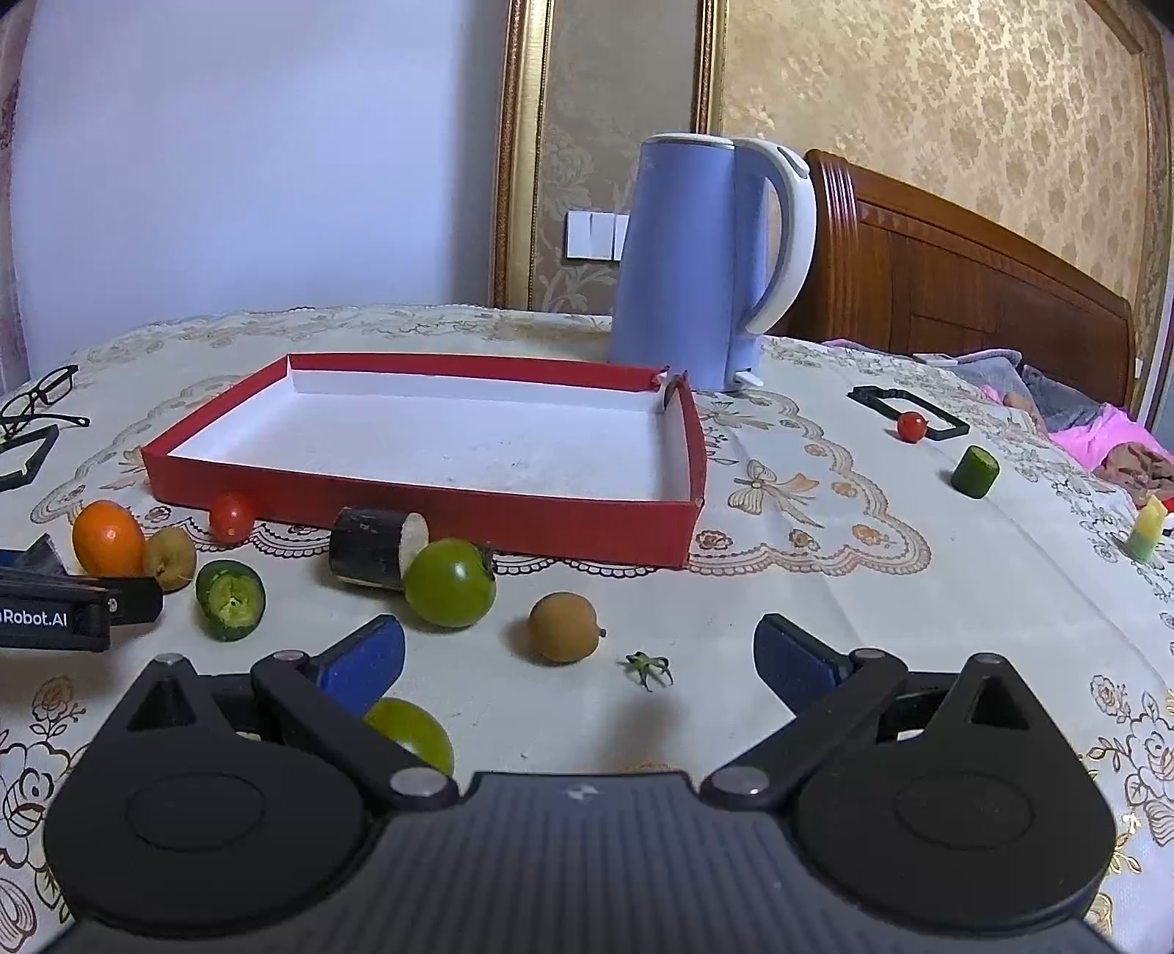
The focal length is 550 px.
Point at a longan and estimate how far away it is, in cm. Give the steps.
Pixel: (563, 627)
Endpoints: (550, 593), (574, 662)
Span in pixels = √((574 - 550)² + (662 - 593)²) = 73 px
Physical span ≈ 2.7 cm
Distance = focal length × physical span / span in pixels = 550 × 2.7 / 73 = 20.3 cm
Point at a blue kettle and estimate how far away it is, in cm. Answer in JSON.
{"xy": [715, 261], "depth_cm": 43.0}
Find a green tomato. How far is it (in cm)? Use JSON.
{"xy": [412, 734], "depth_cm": 13.4}
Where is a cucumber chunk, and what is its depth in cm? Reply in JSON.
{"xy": [976, 472], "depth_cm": 33.2}
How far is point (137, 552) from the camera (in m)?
0.192
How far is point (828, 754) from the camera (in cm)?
6.1
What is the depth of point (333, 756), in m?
0.061
